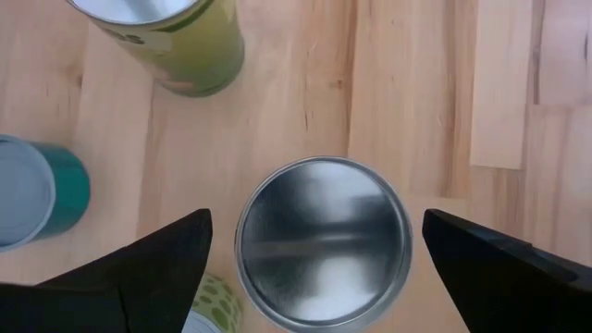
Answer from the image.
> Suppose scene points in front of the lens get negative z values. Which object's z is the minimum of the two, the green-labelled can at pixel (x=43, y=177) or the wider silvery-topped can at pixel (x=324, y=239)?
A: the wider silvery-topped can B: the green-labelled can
B
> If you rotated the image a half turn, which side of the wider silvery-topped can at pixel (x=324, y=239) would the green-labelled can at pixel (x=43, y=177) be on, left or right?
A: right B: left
A
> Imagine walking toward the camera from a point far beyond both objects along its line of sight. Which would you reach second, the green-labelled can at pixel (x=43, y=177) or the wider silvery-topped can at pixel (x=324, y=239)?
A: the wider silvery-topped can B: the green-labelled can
A
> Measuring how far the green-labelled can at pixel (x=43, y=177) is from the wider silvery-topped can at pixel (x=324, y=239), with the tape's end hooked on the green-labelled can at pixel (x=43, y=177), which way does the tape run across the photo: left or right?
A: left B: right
B
